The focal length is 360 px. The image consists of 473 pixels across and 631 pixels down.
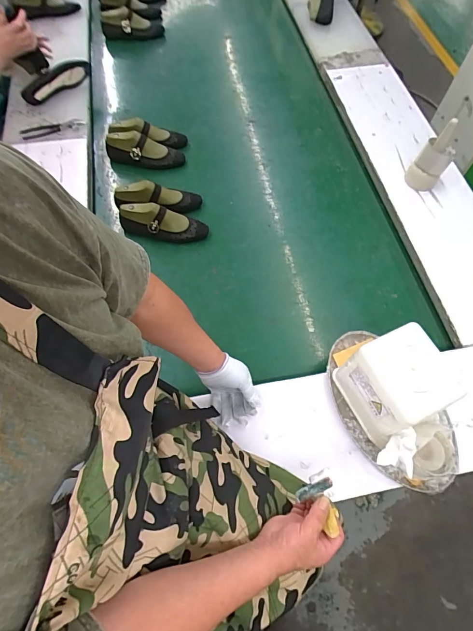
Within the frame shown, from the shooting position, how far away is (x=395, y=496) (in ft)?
4.46

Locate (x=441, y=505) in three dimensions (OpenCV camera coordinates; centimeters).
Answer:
(77.4, 71.6, 135.6)

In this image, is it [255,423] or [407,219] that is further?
[407,219]

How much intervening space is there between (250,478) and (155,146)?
3.307ft

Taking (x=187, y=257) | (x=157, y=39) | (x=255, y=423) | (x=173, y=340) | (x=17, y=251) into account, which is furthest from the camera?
(x=157, y=39)

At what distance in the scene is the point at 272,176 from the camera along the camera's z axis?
1.16m

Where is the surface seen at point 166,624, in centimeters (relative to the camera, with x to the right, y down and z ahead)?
(-7.5, 33.1, 38.5)

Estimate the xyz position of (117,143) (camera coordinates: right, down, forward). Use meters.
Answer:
(-0.377, -0.544, 1.137)

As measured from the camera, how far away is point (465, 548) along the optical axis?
1293mm

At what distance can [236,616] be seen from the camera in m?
0.54

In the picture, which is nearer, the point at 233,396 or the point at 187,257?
the point at 233,396

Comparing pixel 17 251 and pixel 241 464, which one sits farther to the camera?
pixel 241 464

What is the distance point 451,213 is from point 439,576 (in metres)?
1.23

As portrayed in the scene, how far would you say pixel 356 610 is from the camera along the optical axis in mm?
1203

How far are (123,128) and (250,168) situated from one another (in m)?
0.42

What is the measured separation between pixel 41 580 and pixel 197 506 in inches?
12.12

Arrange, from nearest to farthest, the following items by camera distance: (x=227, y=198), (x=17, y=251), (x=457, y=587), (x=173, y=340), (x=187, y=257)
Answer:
(x=17, y=251) < (x=173, y=340) < (x=187, y=257) < (x=227, y=198) < (x=457, y=587)

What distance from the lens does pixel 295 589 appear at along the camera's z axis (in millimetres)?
551

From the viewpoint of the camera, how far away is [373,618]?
1.19 metres

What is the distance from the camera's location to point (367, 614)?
1.20m

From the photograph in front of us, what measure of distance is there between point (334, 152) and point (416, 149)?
0.25m

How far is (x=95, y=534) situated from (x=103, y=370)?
0.12 meters

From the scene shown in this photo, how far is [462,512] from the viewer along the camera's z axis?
1.34 m
